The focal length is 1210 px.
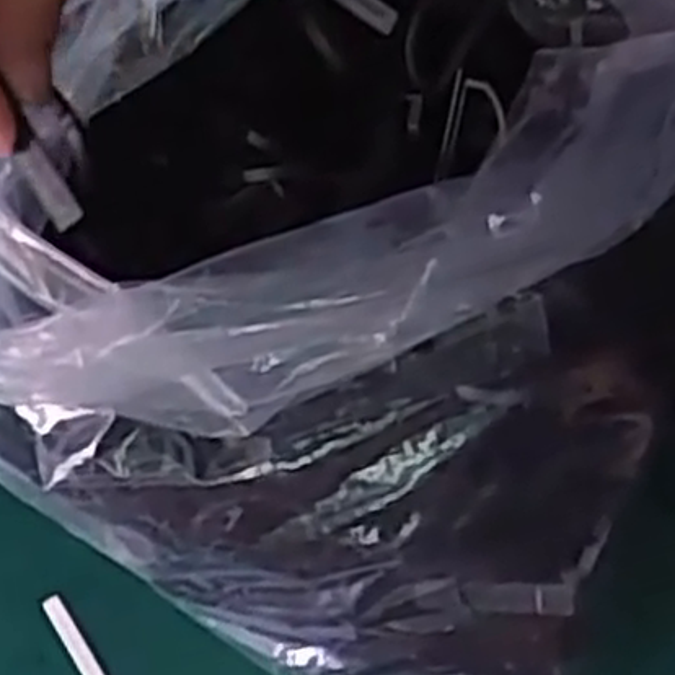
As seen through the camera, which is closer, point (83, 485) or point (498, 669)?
point (83, 485)

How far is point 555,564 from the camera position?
15.58 inches

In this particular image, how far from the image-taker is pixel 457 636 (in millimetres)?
397

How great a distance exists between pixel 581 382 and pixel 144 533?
0.472 feet

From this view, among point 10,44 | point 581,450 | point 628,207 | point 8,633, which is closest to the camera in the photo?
point 10,44

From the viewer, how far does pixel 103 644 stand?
0.425m

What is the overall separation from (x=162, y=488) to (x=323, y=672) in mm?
94

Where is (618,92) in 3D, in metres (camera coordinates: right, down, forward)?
(0.079, -0.069, 0.349)

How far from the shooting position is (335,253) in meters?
0.339

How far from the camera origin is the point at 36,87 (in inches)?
12.11

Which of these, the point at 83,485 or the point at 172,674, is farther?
the point at 172,674

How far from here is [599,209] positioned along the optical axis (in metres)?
0.347

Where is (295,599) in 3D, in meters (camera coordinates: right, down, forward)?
(-0.013, 0.083, 0.387)

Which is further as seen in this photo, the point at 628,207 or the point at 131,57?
the point at 131,57

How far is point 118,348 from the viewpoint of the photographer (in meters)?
0.316

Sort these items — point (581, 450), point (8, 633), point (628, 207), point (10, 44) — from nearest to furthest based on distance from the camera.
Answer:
point (10, 44), point (628, 207), point (581, 450), point (8, 633)

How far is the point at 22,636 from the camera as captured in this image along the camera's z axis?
428mm

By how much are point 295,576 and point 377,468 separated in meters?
0.044

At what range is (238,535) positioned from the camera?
0.367 metres

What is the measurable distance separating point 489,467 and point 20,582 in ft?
0.581

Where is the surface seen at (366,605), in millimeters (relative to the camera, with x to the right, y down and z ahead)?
(9, 85, 386)

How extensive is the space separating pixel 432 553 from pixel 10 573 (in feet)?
0.517
